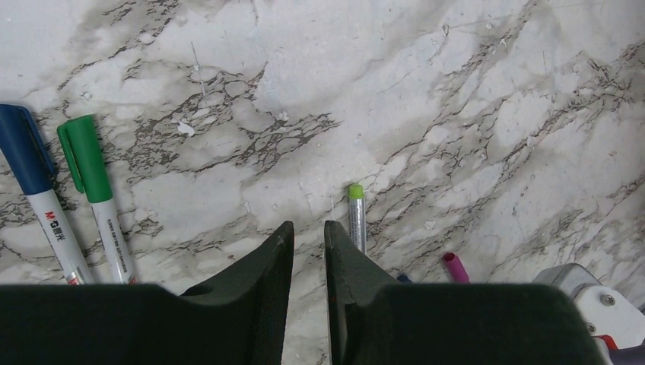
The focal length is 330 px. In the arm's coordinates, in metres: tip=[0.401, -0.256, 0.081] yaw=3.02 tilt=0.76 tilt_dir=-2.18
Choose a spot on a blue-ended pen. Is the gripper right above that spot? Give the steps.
Blue-ended pen: pixel (20, 142)
Where the gripper would land: (270, 195)
Gap right in the image ≈ -0.114 m
Gap up in the image ≈ 0.039 m
Image right, in the arm's axes = (cos(yaw), sin(yaw)) = (cos(3.02), sin(3.02)) = (-0.993, 0.121)
Image up, in the arm's axes = (-sin(yaw), cos(yaw)) = (-0.121, -0.993)
Move = gap right × image right + gap up × image up = -0.114 × (-0.993, 0.121) + 0.039 × (-0.121, -0.993) = (0.108, -0.053) m
Goal = tip + move = (0.401, -0.256) + (0.108, -0.053) = (0.509, -0.309) m
Distance to move = √(0.108² + (-0.053)²) = 0.120 m
Lined up (within 0.02 m)? 0.120 ≥ 0.02, so no
